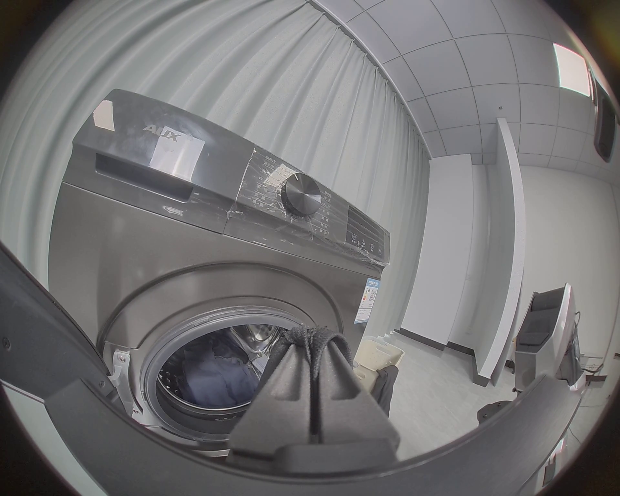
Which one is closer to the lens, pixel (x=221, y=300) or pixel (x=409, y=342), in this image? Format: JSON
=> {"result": "pixel (x=221, y=300)"}
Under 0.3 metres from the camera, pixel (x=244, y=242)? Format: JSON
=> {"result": true}
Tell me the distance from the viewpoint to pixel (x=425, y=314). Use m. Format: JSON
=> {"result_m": 1.93}
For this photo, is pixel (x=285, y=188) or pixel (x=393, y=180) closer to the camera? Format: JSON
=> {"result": "pixel (x=285, y=188)"}
